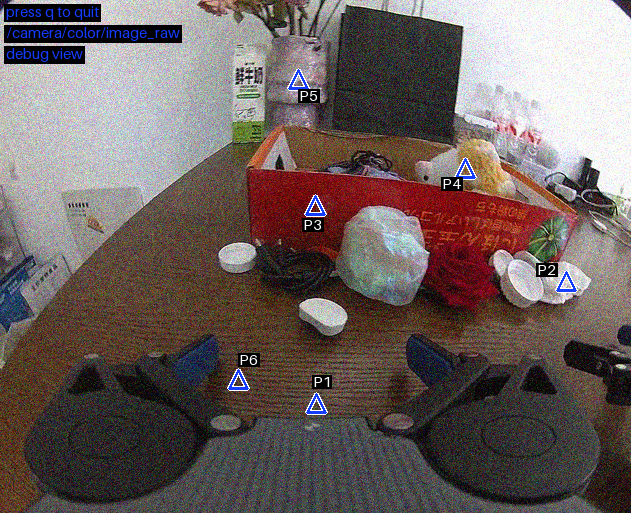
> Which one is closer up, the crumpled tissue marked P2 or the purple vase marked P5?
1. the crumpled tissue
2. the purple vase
1
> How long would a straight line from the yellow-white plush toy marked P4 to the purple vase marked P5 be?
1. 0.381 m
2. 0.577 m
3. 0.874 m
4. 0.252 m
1
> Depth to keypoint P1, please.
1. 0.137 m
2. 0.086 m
1
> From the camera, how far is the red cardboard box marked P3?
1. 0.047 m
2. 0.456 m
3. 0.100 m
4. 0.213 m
4
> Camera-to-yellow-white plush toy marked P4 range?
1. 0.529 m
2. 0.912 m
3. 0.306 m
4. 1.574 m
3
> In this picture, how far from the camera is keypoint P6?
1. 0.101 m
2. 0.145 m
2
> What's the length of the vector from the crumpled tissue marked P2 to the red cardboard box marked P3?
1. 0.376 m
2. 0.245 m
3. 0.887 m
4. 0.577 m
2
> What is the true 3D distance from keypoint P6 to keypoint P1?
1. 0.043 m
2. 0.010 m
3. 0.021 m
1
